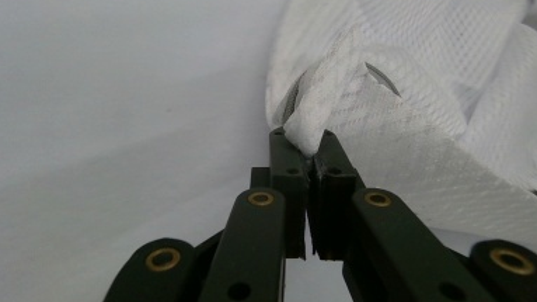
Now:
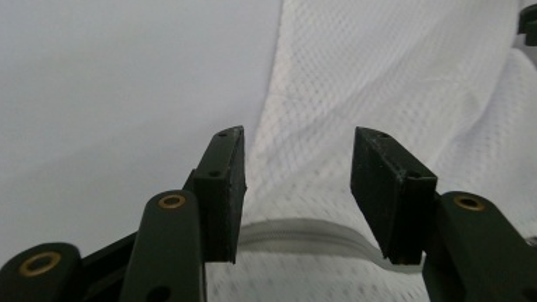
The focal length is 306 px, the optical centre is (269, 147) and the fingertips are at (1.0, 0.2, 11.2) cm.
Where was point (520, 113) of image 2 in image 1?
[528, 69]
